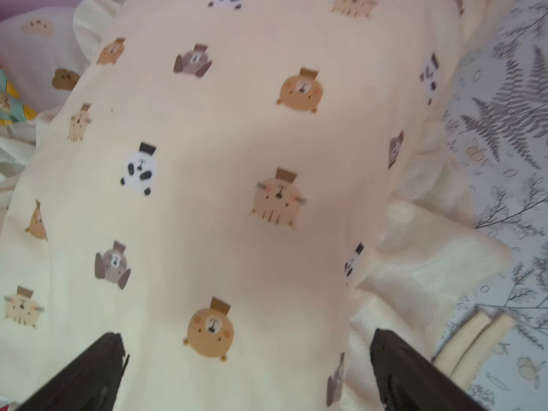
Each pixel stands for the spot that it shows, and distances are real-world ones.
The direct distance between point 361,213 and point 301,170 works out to 4.7 cm.
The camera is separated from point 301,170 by 15.7 cm.
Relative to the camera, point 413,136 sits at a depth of 20.4 cm.
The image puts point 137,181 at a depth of 16.2 cm.
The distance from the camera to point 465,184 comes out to 24.8 cm.
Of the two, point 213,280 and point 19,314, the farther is point 19,314.
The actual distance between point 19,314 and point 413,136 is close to 33.2 cm.
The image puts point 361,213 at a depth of 17.0 cm.
